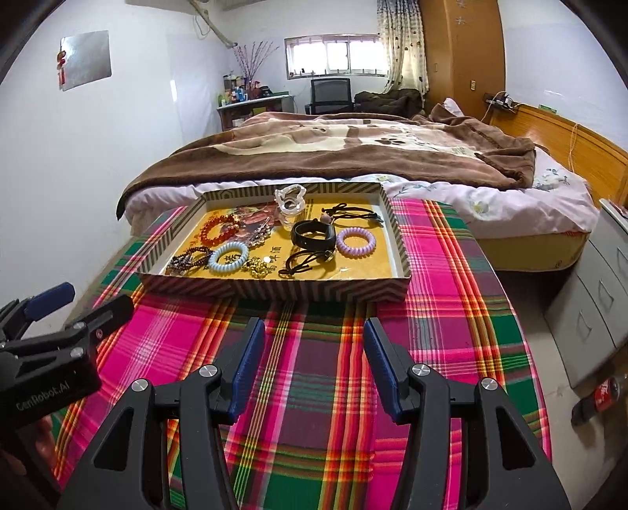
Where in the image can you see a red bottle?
[601,394]

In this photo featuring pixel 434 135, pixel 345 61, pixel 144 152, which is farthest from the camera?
pixel 345 61

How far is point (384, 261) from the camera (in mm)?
279

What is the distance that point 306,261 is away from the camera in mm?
279

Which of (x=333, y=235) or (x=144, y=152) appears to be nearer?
(x=333, y=235)

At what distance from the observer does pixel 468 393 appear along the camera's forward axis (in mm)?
64

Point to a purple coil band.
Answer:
(356, 243)

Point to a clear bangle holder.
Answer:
(291,199)

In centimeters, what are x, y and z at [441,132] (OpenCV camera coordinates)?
(81.7, -82.6, 120.3)

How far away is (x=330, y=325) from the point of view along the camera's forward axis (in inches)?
8.74

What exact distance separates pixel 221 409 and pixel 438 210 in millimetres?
416

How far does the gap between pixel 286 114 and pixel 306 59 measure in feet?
3.958

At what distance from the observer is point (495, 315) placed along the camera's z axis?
202 mm

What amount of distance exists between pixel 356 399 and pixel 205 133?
2.477m

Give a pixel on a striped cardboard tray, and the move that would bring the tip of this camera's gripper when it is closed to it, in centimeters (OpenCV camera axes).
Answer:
[275, 290], offset (-3.7, -1.0, 10.4)

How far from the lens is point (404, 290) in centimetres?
22.1

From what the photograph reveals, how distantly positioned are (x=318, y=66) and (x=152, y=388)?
3.015 m

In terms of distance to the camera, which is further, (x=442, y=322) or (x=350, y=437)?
(x=442, y=322)

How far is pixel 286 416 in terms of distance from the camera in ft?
0.517

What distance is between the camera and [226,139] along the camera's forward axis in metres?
0.955

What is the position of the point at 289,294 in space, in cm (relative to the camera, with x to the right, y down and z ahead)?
(-2.2, 3.1, 23.6)
